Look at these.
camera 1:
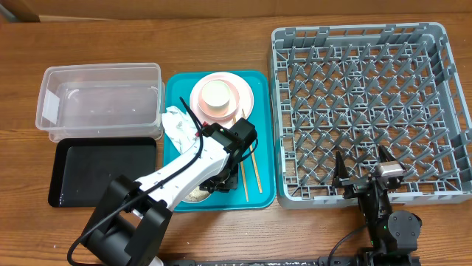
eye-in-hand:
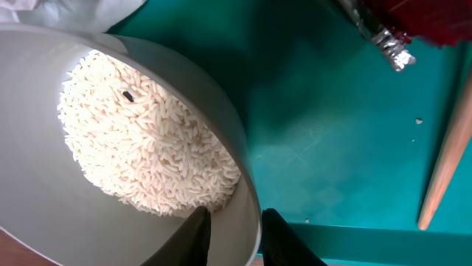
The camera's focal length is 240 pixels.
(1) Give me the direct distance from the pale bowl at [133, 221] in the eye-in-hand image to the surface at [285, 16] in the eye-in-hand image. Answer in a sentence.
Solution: Measured in 3D, the distance from the pale bowl at [133, 221] in the eye-in-hand image to the surface at [285, 16] in the eye-in-hand image is 12.6 cm.
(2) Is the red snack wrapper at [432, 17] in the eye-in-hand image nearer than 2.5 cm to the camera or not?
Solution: no
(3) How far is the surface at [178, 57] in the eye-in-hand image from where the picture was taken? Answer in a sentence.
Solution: The surface at [178, 57] in the eye-in-hand image has a depth from the camera of 9.1 cm.
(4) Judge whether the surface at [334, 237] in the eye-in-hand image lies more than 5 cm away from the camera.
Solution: yes
